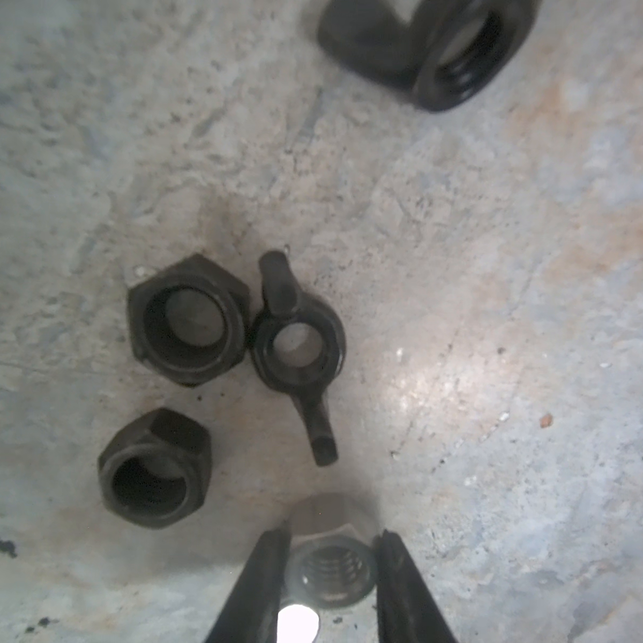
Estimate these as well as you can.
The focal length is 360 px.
### How wide must the gripper open to fit around the black hex nut near (188, 360)?
Approximately 2.3 cm.

